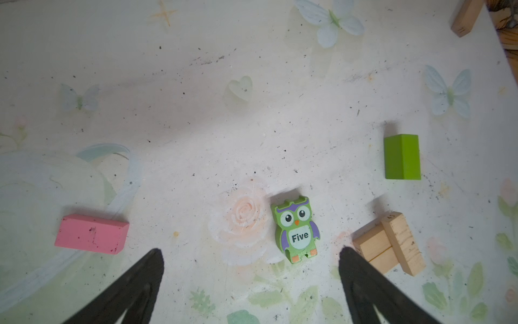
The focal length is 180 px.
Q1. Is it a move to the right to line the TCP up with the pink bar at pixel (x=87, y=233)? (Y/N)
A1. N

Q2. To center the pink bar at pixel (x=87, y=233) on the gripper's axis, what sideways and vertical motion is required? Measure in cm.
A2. The gripper should go 17.4 cm to the left and 6.8 cm down.

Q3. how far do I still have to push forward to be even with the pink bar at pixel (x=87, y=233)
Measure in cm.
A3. About 7.9 cm, forward only.

